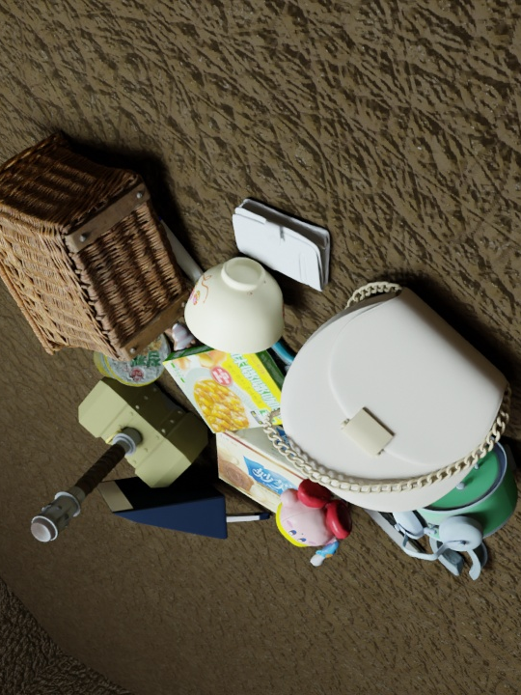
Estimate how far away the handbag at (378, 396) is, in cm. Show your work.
Endpoints: (446, 322), (307, 478)
Physical size ≈ 21.9 cm
Size in pixels = √((446 − 307)² + (478 − 322)²) = 209 px
Focal length ≈ 890 px
Distance = focal length × physical size ÷ size in pixels = 890 × 21.9 ÷ 209 = 93.3 cm
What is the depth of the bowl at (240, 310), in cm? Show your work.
Endpoints: (184, 306), (283, 306)
Physical size ≈ 11.3 cm
Size in pixels = 283 − 184 = 99 px
Distance = focal length × physical size ÷ size in pixels = 890 × 11.3 ÷ 99 = 101.6 cm
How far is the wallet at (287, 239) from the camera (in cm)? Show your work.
Endpoints: (232, 218), (329, 263)
Physical size ≈ 11.7 cm
Size in pixels = √((329 − 232)² + (263 − 218)²) = 107 px
Distance = focal length × physical size ÷ size in pixels = 890 × 11.7 ÷ 107 = 97.3 cm
